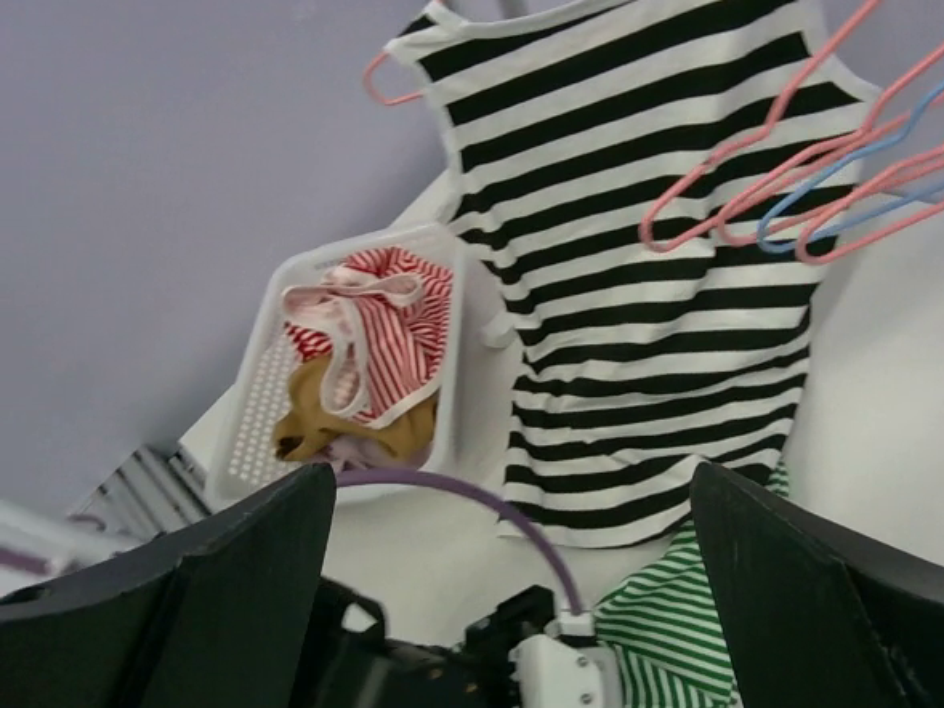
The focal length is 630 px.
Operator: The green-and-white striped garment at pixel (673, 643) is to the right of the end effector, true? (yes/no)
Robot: Yes
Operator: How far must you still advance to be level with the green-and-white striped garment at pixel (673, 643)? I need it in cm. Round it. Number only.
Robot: 8
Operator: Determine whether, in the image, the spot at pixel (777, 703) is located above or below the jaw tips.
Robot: Below
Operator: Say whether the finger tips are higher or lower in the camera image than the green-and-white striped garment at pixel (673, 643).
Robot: Higher
